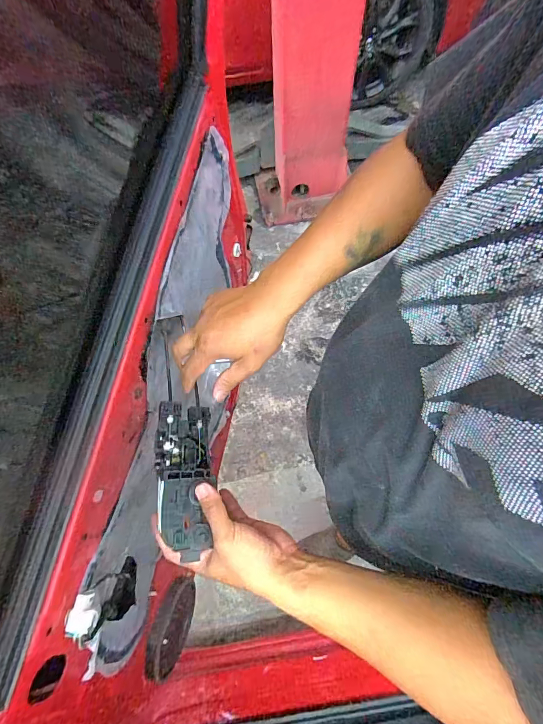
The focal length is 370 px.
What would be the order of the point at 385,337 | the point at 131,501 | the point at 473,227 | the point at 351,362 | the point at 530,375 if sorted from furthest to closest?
the point at 131,501 > the point at 351,362 > the point at 385,337 > the point at 473,227 > the point at 530,375

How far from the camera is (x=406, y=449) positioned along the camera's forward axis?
298mm

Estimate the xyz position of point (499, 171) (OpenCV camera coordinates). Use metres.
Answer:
(0.138, -0.115, 0.222)

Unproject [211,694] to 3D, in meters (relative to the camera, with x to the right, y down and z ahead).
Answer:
(-0.134, 0.742, 0.835)

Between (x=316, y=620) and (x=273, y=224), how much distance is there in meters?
1.737

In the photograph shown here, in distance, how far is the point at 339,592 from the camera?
1.170 ft

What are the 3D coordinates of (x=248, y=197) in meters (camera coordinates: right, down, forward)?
(-0.119, -0.852, 1.923)

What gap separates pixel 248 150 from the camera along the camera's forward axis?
1.859m

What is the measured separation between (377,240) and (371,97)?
96.31 inches

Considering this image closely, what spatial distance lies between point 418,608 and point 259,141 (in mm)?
2018

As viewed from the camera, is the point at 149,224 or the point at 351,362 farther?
the point at 149,224

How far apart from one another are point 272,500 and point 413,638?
1.006 meters

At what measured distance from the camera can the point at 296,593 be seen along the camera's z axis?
0.364m

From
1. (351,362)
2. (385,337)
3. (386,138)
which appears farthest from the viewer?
(386,138)

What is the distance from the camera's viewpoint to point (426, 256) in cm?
27.8

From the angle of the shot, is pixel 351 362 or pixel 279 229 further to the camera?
pixel 279 229

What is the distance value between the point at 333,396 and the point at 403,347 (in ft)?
0.357

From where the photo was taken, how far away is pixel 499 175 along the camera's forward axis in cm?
22.2

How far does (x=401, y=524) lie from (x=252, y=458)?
3.436ft

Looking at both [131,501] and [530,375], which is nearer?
[530,375]

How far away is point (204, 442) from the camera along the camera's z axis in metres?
0.460

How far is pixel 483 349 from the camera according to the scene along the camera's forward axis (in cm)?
22.7

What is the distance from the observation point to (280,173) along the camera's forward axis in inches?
70.59
